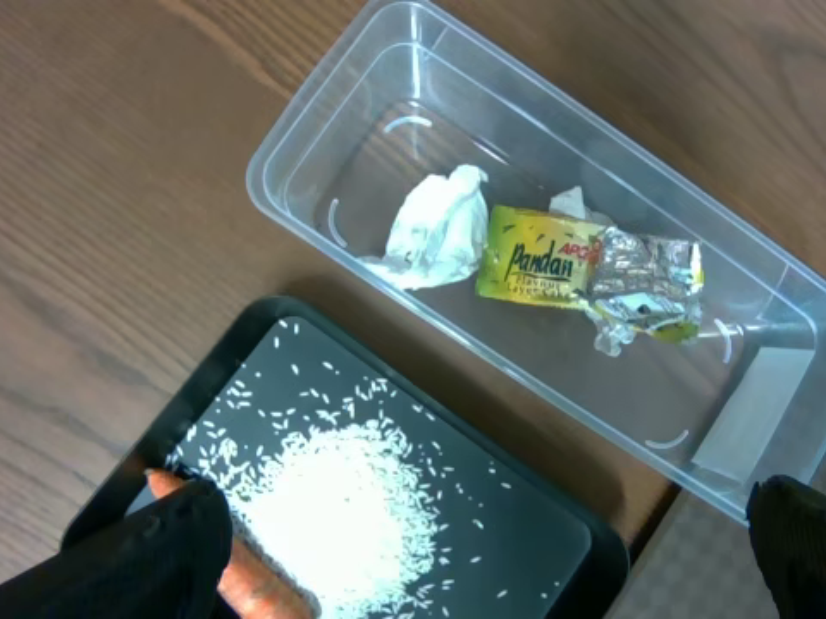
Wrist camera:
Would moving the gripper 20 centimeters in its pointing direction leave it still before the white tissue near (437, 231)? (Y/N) Y
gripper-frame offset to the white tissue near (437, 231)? left 2.8 centimeters, down 3.0 centimeters, forward 24.2 centimeters
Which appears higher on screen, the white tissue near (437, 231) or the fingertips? the white tissue near (437, 231)
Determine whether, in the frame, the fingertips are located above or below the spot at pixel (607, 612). above
